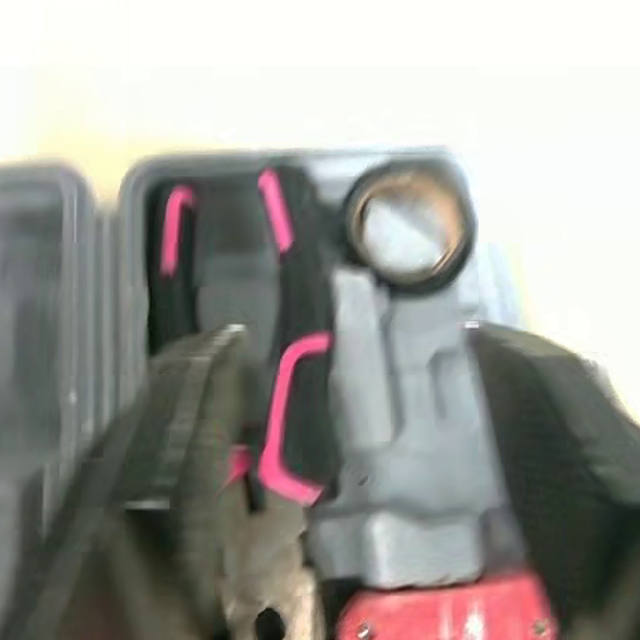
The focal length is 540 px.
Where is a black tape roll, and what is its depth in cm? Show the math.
Pixel: (414, 185)
Endpoints: (346, 228), (476, 228)
Size in pixels = 476 - 346 = 130 px
True size ~ 4.3 cm
Depth = focal length * true size / size in pixels = 540 * 4.3 / 130 = 17.9 cm
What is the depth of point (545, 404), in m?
0.068
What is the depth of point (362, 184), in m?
0.175
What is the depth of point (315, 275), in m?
0.135
